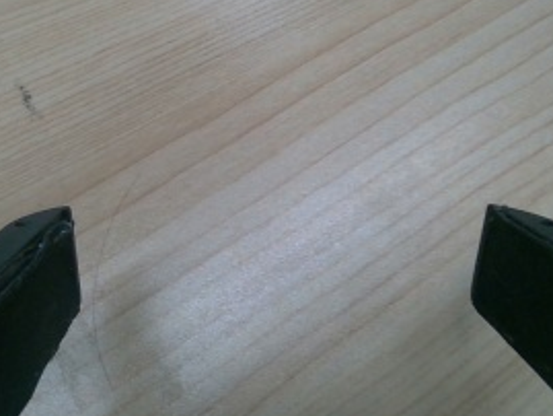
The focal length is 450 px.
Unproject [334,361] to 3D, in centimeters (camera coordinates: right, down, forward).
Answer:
(1.4, 3.8, 11.4)

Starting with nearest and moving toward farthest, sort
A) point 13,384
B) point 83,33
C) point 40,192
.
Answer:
point 13,384
point 40,192
point 83,33

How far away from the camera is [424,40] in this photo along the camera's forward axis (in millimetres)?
156

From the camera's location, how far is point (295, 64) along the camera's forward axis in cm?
14.9

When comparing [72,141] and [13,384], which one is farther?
[72,141]

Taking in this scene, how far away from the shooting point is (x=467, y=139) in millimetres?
142

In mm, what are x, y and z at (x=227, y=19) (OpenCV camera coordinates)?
(-18, -66, 155)

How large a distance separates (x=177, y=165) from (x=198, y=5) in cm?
6.5

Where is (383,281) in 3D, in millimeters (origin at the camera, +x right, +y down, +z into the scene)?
(28, 19, 123)

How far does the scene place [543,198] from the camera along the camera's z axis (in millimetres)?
135

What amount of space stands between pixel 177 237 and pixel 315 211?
0.040 metres

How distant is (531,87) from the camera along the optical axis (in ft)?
0.494

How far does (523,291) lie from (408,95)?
8.0 cm

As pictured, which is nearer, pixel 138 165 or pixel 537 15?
pixel 138 165

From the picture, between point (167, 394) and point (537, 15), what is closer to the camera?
point (167, 394)

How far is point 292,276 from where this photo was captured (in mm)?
121

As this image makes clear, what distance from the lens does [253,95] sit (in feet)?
0.469

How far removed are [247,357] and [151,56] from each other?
10.1 cm

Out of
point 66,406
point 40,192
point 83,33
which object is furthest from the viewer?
point 83,33

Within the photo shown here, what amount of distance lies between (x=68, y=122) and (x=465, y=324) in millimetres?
128

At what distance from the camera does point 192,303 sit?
0.383ft

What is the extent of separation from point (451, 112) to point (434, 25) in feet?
0.117

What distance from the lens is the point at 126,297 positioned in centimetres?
11.6
